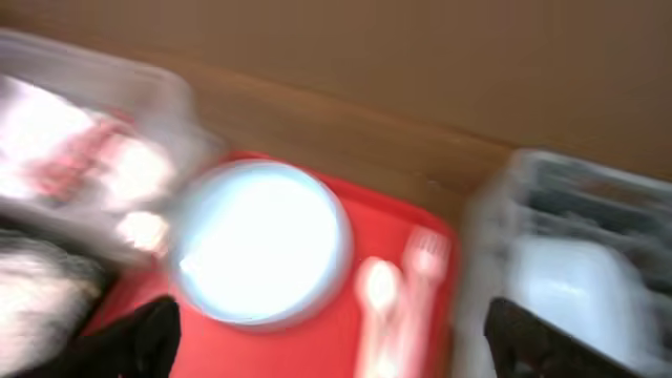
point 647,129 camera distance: 0.380 meters
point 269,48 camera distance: 0.462 meters
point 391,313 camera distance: 0.335 meters
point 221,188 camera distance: 0.398 meters
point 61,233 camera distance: 0.341 meters
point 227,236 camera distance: 0.377 meters
